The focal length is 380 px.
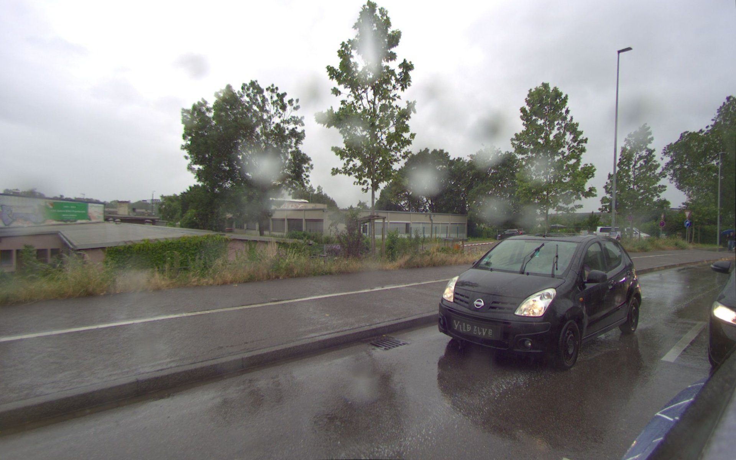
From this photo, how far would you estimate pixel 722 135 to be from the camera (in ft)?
146

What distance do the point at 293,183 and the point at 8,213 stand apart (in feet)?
104

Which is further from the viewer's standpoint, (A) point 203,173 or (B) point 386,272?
(A) point 203,173

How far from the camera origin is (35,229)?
35239 mm

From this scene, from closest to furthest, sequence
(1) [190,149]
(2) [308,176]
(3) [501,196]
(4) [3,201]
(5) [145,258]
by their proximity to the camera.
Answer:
(5) [145,258], (1) [190,149], (2) [308,176], (4) [3,201], (3) [501,196]

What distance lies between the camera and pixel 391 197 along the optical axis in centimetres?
7673

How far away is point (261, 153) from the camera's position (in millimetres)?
34086

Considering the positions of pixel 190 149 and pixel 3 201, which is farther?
pixel 3 201

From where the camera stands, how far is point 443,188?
72481mm

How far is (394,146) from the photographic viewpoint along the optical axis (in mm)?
12573

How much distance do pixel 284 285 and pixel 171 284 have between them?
2.26 meters

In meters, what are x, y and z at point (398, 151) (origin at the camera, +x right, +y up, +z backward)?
(1.20, 2.45, -13.02)

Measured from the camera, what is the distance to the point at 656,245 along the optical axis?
27449mm

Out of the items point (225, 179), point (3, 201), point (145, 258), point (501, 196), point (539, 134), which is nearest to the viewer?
point (145, 258)

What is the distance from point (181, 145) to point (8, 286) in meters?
29.2

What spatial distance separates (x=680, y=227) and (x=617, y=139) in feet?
118

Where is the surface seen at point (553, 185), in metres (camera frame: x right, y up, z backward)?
(9.75, 1.98, -19.52)

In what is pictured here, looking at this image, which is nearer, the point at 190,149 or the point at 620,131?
the point at 620,131

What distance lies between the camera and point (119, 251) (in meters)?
16.7

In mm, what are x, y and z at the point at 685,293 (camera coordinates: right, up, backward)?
(7835, -1590, -9229)

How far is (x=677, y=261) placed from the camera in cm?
1771

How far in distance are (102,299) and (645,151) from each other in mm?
32192

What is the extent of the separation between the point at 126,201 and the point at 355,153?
2204 inches
